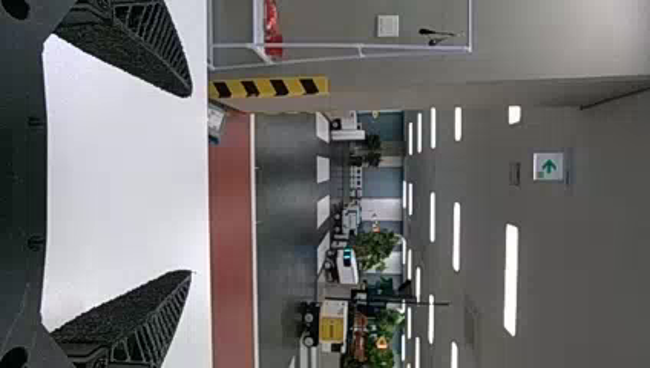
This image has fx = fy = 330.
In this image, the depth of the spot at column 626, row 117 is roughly 211.1 cm.
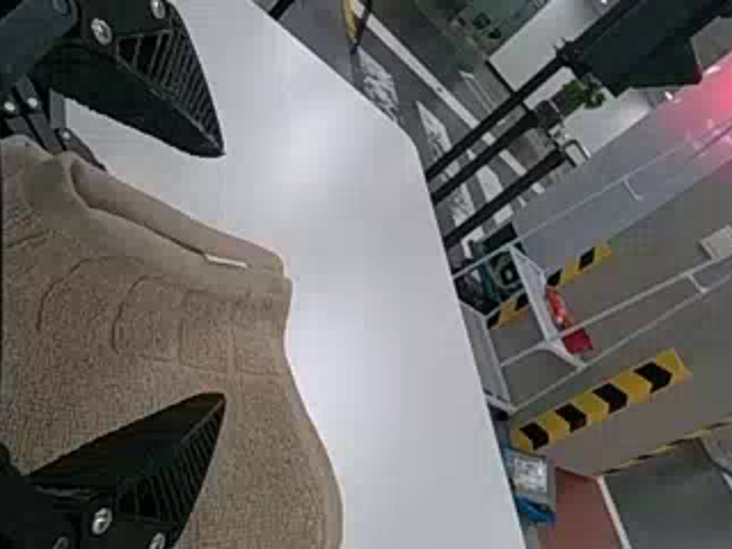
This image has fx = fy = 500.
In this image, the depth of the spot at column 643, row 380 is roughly 183.9 cm.
